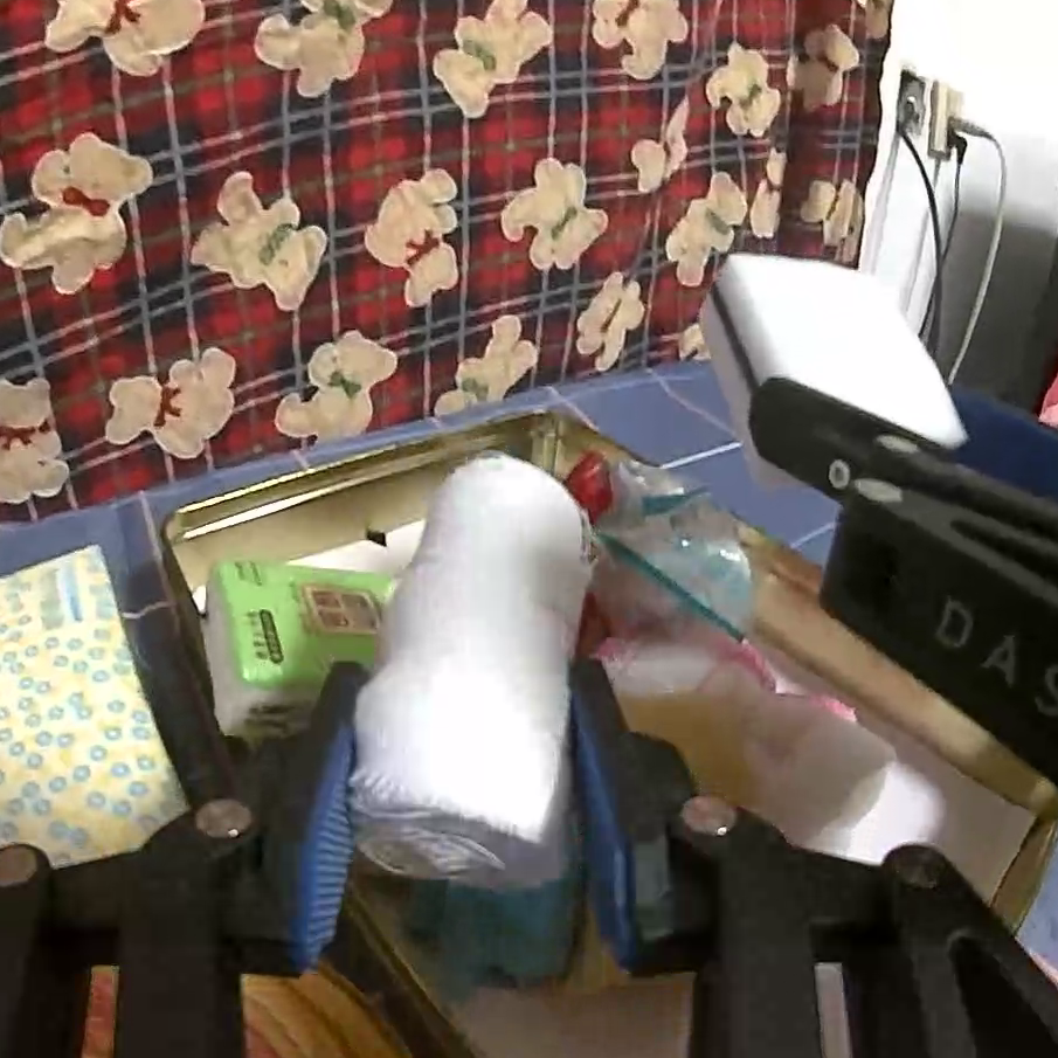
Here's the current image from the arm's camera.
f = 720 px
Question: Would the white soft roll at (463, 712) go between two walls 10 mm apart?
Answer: No

